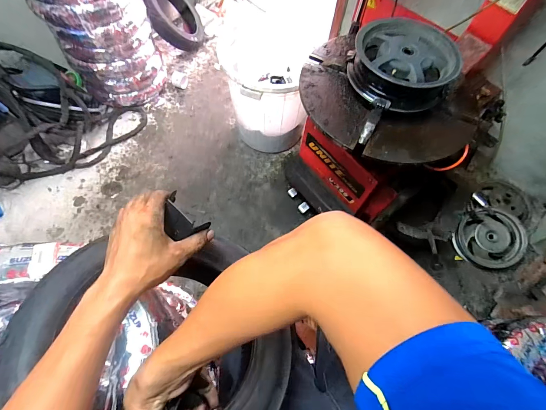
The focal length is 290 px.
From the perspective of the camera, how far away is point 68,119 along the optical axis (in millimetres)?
1368

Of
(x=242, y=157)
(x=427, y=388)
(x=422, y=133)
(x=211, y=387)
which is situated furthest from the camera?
(x=242, y=157)

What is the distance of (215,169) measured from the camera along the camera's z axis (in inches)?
58.65

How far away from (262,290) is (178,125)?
154.3 centimetres

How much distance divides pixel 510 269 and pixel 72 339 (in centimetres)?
162.2

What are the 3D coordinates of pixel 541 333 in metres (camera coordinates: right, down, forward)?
(0.552, 0.264, 0.590)

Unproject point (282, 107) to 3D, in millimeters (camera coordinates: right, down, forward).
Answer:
(39, -411, 1208)

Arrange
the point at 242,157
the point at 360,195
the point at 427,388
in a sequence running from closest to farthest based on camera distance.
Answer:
1. the point at 427,388
2. the point at 360,195
3. the point at 242,157

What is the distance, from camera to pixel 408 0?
1249 millimetres

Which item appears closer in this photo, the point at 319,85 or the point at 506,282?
the point at 319,85

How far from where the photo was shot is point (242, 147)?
154.9cm

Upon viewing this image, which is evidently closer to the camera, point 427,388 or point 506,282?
point 427,388

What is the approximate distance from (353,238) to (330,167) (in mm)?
906

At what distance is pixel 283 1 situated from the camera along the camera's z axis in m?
2.008

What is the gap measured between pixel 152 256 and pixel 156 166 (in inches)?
49.08

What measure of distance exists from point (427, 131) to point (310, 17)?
171.0 centimetres

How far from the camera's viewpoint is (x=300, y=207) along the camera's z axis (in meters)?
1.381

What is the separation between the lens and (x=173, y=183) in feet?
4.769

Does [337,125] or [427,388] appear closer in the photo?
[427,388]

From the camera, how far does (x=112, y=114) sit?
1594 mm

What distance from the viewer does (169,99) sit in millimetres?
1650

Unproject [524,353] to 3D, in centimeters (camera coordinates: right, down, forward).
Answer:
(50.2, 29.6, 57.3)

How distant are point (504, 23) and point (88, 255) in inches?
52.66
